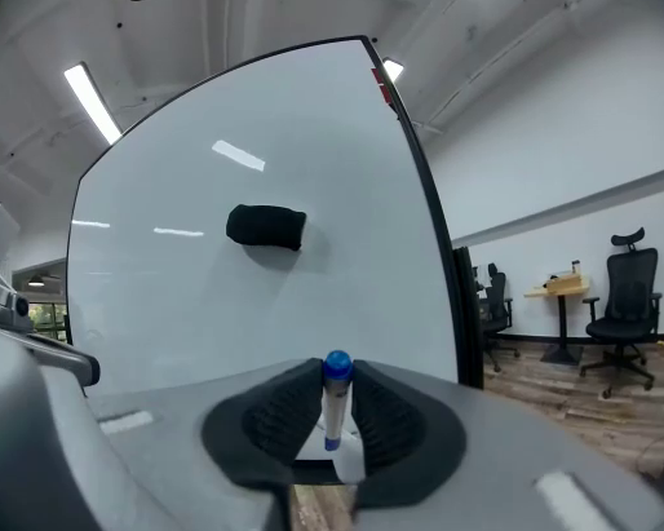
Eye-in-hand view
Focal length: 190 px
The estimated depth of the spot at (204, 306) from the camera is 0.289 meters.
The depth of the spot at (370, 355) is 0.258 meters.
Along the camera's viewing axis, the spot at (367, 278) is 0.268 meters out.
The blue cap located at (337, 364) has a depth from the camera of 0.101 meters.
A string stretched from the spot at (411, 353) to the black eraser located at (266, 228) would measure 0.266 meters.
